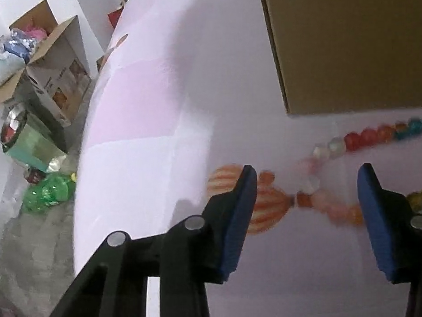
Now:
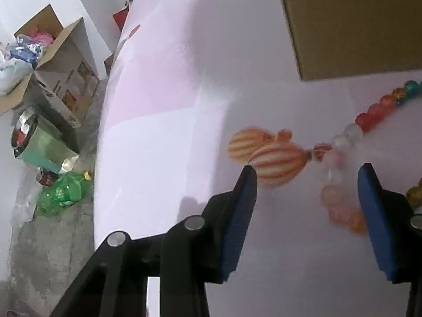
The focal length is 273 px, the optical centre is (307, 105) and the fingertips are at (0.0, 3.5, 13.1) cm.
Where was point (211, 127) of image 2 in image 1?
[192, 157]
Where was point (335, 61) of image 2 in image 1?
[324, 96]
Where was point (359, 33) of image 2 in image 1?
[352, 68]
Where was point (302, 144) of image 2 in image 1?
[285, 188]
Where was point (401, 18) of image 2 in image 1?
[399, 54]
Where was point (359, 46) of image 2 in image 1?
[350, 80]
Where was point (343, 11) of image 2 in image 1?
[335, 44]
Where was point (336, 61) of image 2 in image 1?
[325, 96]
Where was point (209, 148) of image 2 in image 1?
[188, 181]
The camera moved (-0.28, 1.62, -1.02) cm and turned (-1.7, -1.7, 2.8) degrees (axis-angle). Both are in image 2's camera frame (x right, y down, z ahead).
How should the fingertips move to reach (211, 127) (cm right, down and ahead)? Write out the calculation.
Match in image 1: (192, 157)
Lens distortion: too large to triangulate
Depth by eye ≈ 16.3 cm
Right of the camera ≈ -6.0 cm
Down from the camera ≈ 1.3 cm
Offset = (right, down, depth) − fingertips = (-6.0, 1.3, 16.3) − (0.0, 3.5, 13.1) = (-6.0, -2.2, 3.2) cm
Would the fingertips close on that exact spot? no
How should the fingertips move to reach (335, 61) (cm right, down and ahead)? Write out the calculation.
Match in image 1: (324, 96)
Lens distortion: small
Without the rotation = (324, 96) rotated by (1.7, 1.7, -2.8) degrees = (332, 87)
Disparity in y = 87 − 61 = 26 px
Pixels from centre = 87 − 105 = -18 px
Depth = (focal length × move down − pixels from centre × move ahead) / disparity = (273 × 1.62 − (-18) × (-1.02)) / 26 = (442.26 − 18.36) / 26 = 423.9 / 26 = 16.3 cm
Right of the camera = (x − centre x) × depth / focal length = (335 − 307) × 16.3 / 273 = 1.7 cm
Down from the camera = (y − centre y) × depth / focal length = (61 − 105) × 16.3 / 273 = -2.6 cm
Offset = (right, down, depth) − fingertips = (1.7, -2.6, 16.3) − (0.0, 3.5, 13.1) = (1.7, -6.1, 3.2) cm
Would the fingertips close on that exact spot? no
